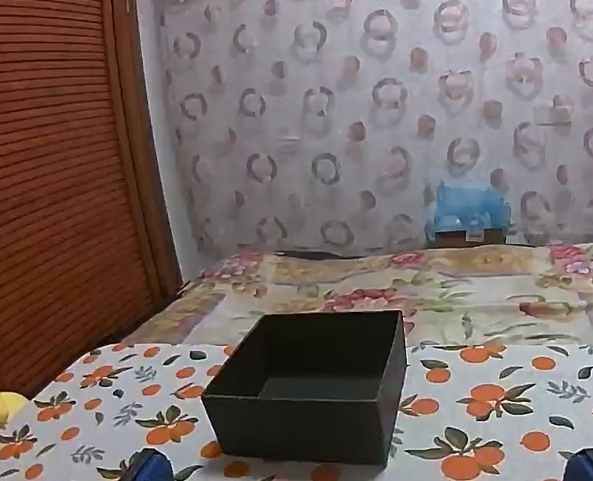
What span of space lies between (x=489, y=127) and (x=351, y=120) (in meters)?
0.627

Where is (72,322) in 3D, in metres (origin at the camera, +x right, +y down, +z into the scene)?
(-0.594, 0.189, 1.154)

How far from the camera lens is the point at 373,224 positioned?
227.5 centimetres

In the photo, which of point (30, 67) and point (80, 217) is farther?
point (80, 217)

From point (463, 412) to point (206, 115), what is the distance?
7.360ft

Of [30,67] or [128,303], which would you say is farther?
[128,303]

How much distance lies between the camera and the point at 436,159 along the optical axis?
2122 millimetres

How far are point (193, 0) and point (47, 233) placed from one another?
5.373ft

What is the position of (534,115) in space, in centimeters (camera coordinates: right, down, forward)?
(102.9, -59.9, 191.3)

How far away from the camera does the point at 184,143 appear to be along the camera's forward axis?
2428mm

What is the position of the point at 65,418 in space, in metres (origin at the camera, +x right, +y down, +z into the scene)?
(-0.244, 0.169, 0.428)

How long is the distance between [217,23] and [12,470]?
226.8 cm

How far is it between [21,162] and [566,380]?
46.13 inches

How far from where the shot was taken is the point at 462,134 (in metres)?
2.056

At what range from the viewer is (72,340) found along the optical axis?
44.77 inches

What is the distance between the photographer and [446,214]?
6.917 feet

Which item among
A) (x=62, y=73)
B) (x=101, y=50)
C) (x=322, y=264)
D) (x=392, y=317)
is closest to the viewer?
(x=392, y=317)

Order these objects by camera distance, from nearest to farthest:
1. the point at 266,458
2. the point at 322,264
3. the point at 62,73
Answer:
1. the point at 266,458
2. the point at 62,73
3. the point at 322,264

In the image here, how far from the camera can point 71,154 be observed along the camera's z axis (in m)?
1.202

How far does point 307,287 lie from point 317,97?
109.6 centimetres

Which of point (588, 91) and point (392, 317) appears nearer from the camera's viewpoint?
point (392, 317)

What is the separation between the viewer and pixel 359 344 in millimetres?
408

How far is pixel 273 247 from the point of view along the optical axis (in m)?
2.446
